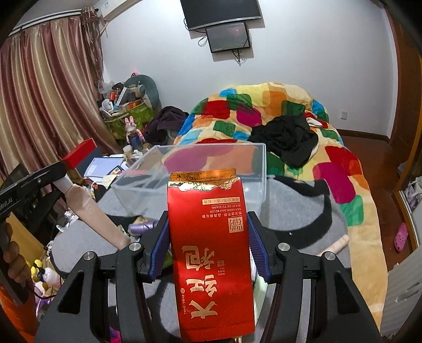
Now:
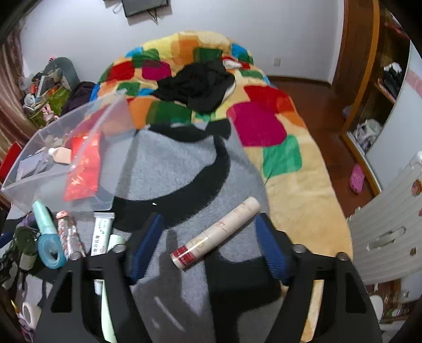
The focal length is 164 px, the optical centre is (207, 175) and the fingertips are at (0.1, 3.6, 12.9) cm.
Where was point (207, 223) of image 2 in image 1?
[322, 247]
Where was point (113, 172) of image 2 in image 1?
[251, 206]
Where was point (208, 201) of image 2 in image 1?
[322, 235]
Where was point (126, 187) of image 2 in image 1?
[266, 219]
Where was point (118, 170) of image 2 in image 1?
[256, 206]
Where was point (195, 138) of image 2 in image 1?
[311, 193]
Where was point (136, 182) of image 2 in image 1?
[273, 217]
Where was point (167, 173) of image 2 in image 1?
[295, 214]
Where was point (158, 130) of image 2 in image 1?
[286, 183]
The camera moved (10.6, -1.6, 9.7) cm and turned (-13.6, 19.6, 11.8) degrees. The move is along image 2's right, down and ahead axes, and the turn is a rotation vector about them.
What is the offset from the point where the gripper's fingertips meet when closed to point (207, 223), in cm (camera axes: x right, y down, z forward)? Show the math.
Match in image 1: (322, 247)
Lens distortion: too large to triangulate
Estimated depth ≈ 13.8 cm
Right of the camera ≈ 0.0 cm
Down from the camera ≈ 4.2 cm
From the fingertips = (right, down, depth) − fingertips = (0.0, 4.2, 13.8) − (0.1, 3.6, 12.9) = (-0.1, 0.6, 0.9) cm
Between the fingers? maybe
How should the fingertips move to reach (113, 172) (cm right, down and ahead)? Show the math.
Match in image 1: (251, 206)
Lens distortion: too large to triangulate
Estimated depth ≈ 16.8 cm
Right of the camera ≈ -10.9 cm
Down from the camera ≈ -0.4 cm
From the fingertips = (right, down, depth) − fingertips = (-10.9, -0.4, 16.8) − (0.1, 3.6, 12.9) = (-11.0, -4.0, 3.9) cm
Between the fingers? no
